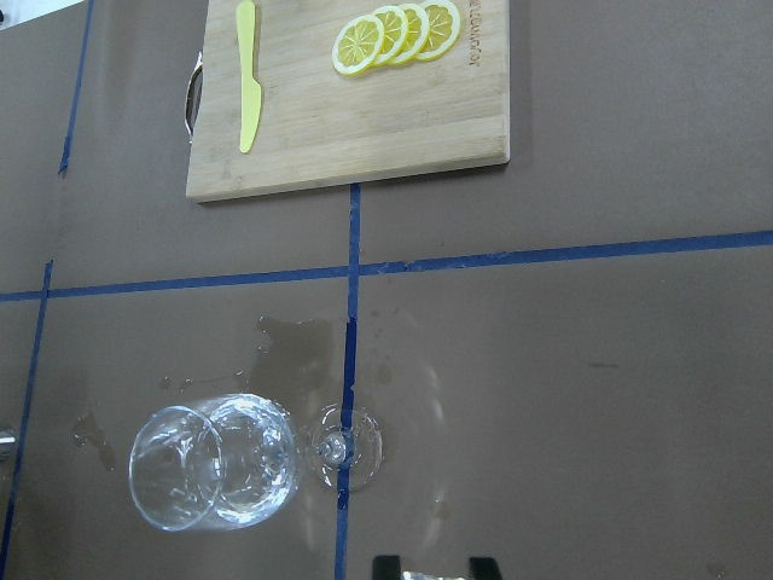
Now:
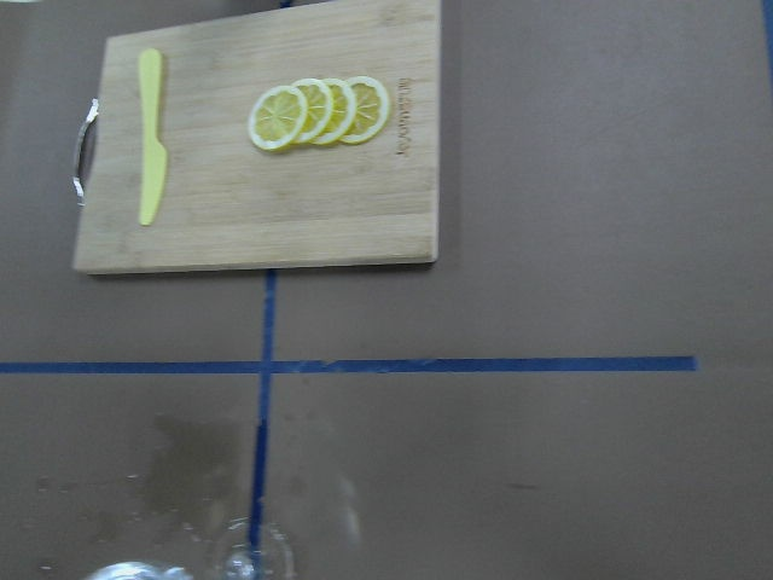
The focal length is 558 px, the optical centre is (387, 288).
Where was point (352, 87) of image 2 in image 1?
[425, 9]
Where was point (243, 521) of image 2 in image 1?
[336, 407]
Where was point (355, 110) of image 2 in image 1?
[428, 29]
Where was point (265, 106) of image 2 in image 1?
[346, 36]
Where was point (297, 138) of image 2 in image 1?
[376, 60]
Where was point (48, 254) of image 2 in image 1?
[164, 189]
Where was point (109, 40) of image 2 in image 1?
[210, 0]
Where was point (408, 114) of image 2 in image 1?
[478, 27]
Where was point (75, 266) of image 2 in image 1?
[187, 194]
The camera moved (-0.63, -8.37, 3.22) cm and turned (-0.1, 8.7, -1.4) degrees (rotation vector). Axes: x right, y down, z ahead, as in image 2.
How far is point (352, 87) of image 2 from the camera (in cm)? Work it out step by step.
Same point in image 1: (425, 9)
Lens distortion: small
With the camera's turn undone = (425, 9) rotated by (0.1, -8.7, 1.4) degrees = (347, 8)
Shift in y = 8 - 87 = -79 px
Pixels from centre = 8 - 288 = -280 px
Depth = (focal length * move down - pixels from centre * move ahead) / shift = (558 * (-8.37) - (-280) * 3.22) / (-79) = (-4670.46 - (-901.6)) / (-79) = -3768.86 / (-79) = 47.7 cm
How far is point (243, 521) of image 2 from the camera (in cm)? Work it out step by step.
Same point in image 1: (336, 407)
Lens distortion: small
With the camera's turn undone = (336, 407) rotated by (0.1, -8.7, 1.4) degrees = (246, 407)
Shift in y = 407 - 521 = -114 px
Pixels from centre = 407 - 288 = 119 px
Depth = (focal length * move down - pixels from centre * move ahead) / shift = (558 * (-8.37) - 119 * 3.22) / (-114) = (-4670.46 - 383.18) / (-114) = -5053.64 / (-114) = 44.3 cm
